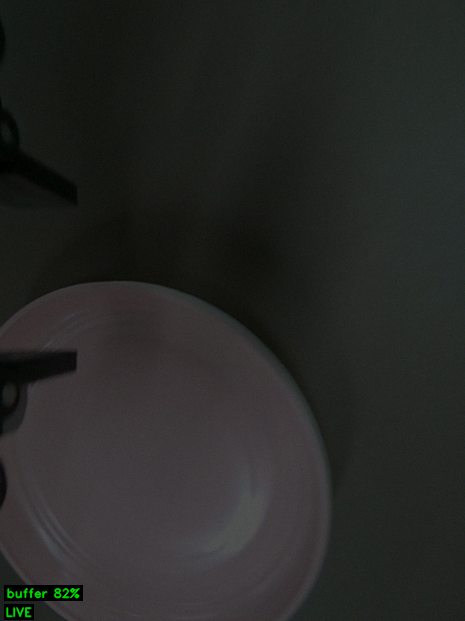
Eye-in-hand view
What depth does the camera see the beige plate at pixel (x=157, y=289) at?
roughly 233 mm
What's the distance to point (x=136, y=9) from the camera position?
roughly 233 mm
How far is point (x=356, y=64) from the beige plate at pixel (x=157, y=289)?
roughly 134 mm
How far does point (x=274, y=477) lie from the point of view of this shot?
roughly 242 mm
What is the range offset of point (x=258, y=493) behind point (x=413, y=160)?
roughly 37 mm
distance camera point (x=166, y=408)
roughly 255 mm
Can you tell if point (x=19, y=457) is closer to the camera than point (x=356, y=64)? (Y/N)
N
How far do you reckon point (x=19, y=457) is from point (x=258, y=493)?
roughly 146 mm
